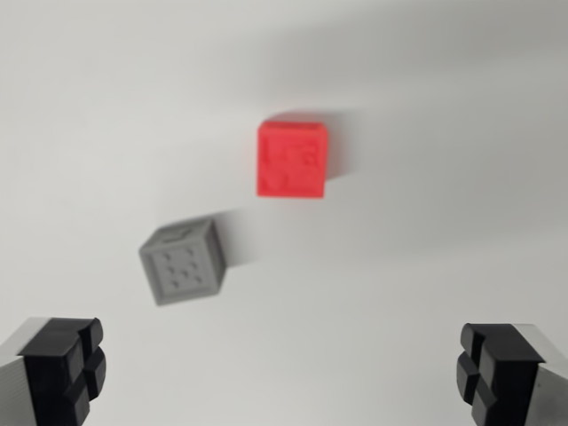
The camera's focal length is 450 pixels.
point (419, 405) depth (from camera) = 46.8 centimetres.
depth to point (430, 185) = 40.4 centimetres.
farther one between point (444, 410) and point (478, 110) = Point (444, 410).
measured distance point (503, 102) to point (175, 94) = 27.9 centimetres.
point (474, 68) camera distance = 37.7 centimetres.
